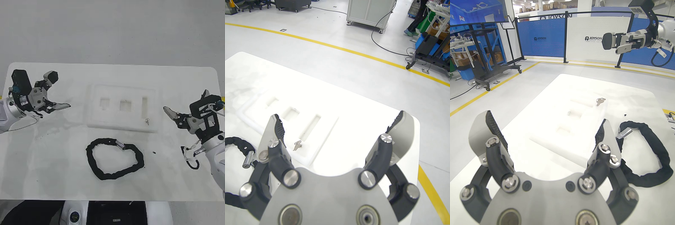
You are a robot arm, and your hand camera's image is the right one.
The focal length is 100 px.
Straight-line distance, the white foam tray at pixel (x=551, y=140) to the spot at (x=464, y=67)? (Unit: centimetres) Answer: 304.5 cm
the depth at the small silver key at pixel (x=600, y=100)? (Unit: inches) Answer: 17.4 in
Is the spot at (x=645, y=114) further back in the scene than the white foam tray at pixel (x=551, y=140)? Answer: yes
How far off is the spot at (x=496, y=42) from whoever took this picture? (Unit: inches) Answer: 91.5 in
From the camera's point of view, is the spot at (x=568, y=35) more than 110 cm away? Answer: yes
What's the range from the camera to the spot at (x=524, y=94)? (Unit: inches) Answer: 66.5 in
